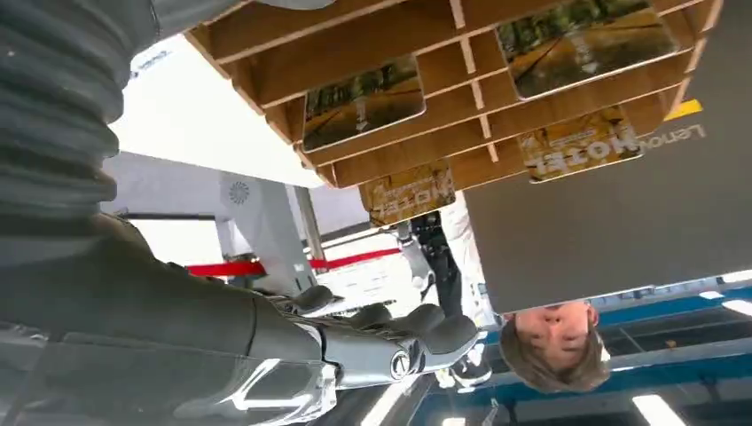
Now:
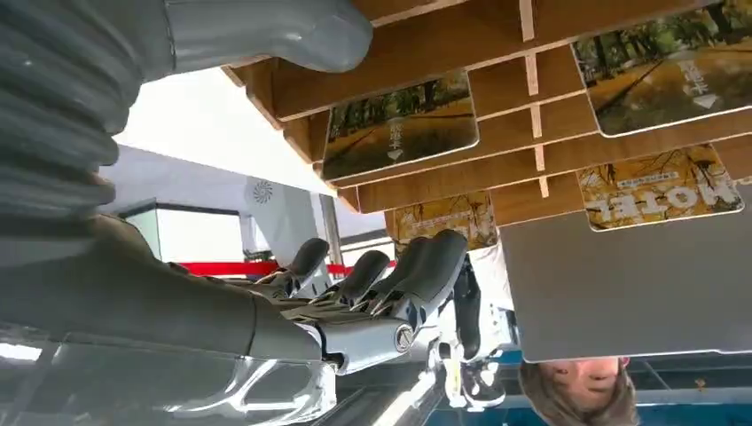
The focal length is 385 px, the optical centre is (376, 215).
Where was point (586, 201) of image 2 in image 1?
[526, 159]
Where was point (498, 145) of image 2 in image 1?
[450, 116]
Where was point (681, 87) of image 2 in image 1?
[573, 58]
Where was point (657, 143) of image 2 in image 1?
[578, 107]
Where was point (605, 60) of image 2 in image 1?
[519, 41]
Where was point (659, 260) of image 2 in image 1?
[603, 215]
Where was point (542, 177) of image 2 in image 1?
[489, 144]
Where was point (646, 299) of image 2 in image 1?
[594, 249]
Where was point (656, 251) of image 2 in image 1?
[600, 207]
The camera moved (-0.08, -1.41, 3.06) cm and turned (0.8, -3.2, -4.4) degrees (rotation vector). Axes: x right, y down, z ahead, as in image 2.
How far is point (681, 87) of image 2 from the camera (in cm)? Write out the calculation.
Match in image 1: (573, 58)
Lens distortion: small
Corrected for the turn = (573, 58) rotated by (-0.8, 3.2, 4.4) degrees = (612, 76)
Parallax in x = 612 − 681 = -69 px
Pixels from centre = 612 − 376 = 236 px
Depth = (focal length × move right − pixels from centre × move ahead) / parallax = (385 × (-0.08) − 236 × 3.06) / (-69) = (-30.8 − 722.16) / (-69) = -752.96 / (-69) = 10.9 cm
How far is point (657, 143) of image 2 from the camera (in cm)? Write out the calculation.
Match in image 1: (578, 107)
Lens distortion: small
Corrected for the turn = (578, 107) rotated by (-0.8, 3.2, 4.4) degrees = (613, 126)
Parallax in x = 613 − 657 = -44 px
Pixels from centre = 613 − 376 = 237 px
Depth = (focal length × move right − pixels from centre × move ahead) / parallax = (385 × (-0.08) − 237 × 3.06) / (-44) = (-30.8 − 725.22) / (-44) = -756.02 / (-44) = 17.2 cm
